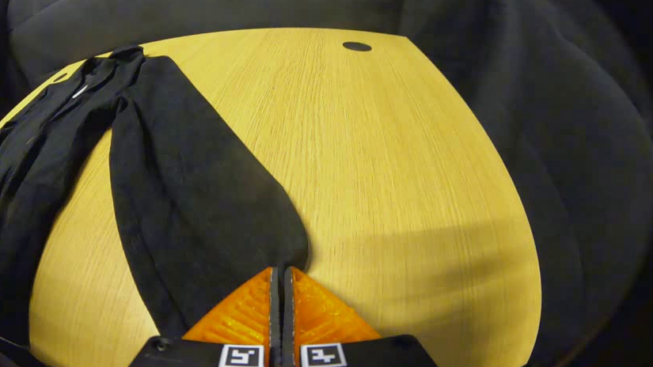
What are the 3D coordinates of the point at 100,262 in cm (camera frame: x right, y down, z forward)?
(-18.0, 7.4, 14.3)

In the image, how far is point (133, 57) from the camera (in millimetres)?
360

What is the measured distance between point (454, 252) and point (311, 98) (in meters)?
0.252

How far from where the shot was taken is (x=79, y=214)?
16.6 cm

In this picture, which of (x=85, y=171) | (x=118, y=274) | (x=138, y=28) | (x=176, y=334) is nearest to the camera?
(x=176, y=334)

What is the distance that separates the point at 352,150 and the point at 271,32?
1.550 ft

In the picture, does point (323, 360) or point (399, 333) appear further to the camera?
point (399, 333)

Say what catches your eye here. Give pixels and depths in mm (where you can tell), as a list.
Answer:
- black buttoned garment [36, 143]
- wooden table [393, 143]: 266 mm

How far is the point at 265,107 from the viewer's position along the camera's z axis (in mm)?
294

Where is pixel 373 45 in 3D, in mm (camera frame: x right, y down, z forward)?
(116, -330, 480)

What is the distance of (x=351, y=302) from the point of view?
0.519 ft

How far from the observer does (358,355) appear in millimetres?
66

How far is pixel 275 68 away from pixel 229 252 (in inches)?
13.15

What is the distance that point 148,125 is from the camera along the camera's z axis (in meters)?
0.237

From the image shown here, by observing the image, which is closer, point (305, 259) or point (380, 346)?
point (380, 346)

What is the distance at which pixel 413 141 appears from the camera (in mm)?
271

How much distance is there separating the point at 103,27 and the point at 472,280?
105.3 cm

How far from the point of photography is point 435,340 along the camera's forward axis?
0.463 ft
